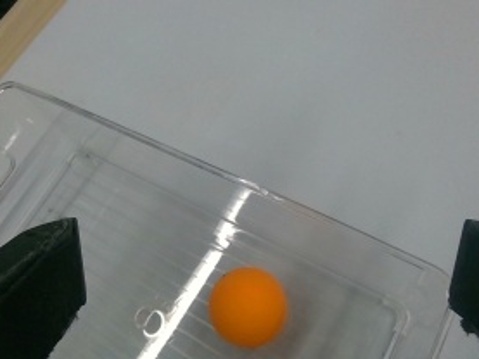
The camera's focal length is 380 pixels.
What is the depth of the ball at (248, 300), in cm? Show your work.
Actual span ≈ 3.9 cm
Edges: (248, 266), (248, 347)
Apparent span = 347 - 266 = 81 px
Distance = focal length · actual span / apparent span = 380 · 3.9 / 81 = 18.3 cm
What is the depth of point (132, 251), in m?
0.249
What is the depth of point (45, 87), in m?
0.327
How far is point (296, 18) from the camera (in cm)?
29.4
